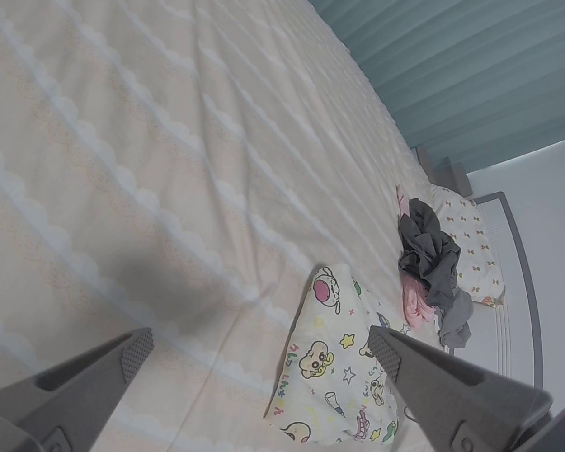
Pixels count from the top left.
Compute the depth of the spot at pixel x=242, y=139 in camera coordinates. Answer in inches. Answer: About 11.2 in.
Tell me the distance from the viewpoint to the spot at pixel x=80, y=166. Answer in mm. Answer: About 145 mm.
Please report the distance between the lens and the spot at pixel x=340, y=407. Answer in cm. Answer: About 25.1 cm.
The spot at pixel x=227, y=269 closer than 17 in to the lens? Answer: Yes.
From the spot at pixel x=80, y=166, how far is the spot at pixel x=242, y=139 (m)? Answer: About 0.190 m.
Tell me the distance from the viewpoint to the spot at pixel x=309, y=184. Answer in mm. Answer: About 374 mm.
